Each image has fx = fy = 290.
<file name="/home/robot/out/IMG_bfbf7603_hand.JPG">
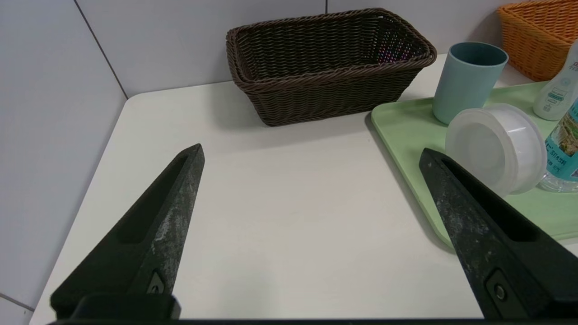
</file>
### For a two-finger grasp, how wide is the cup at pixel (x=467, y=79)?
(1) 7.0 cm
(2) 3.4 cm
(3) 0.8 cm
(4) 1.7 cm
1

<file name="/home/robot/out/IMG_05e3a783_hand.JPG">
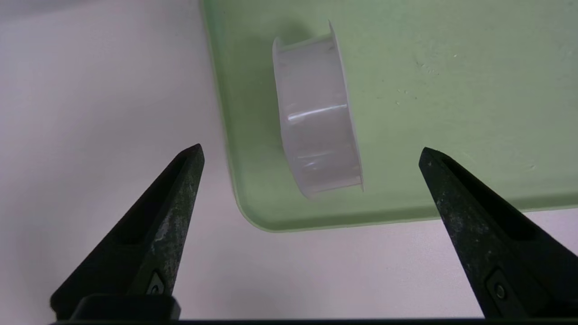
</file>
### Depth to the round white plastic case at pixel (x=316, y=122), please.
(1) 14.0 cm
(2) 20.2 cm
1

